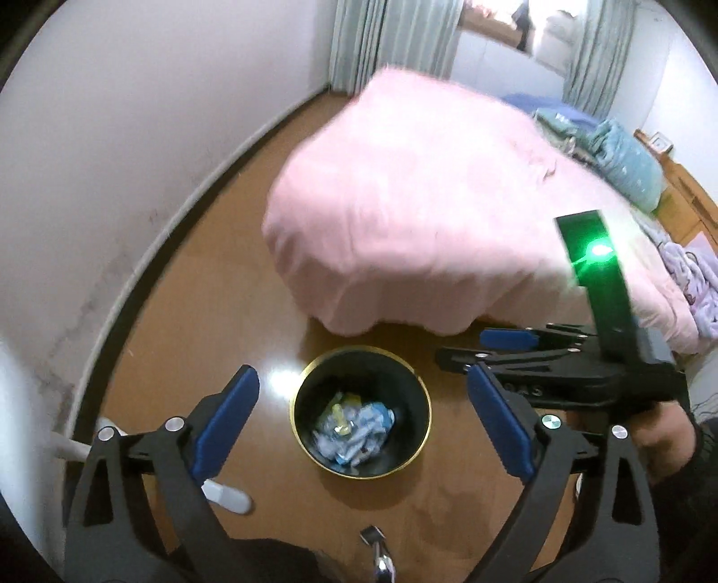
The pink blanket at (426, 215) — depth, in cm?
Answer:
48.5cm
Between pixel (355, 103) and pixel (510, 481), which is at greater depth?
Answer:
pixel (355, 103)
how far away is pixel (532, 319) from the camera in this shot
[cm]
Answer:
57.2cm
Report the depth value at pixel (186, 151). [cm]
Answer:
78.8cm
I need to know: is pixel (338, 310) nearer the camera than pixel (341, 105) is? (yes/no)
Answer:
yes
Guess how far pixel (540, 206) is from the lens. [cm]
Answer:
61.9cm
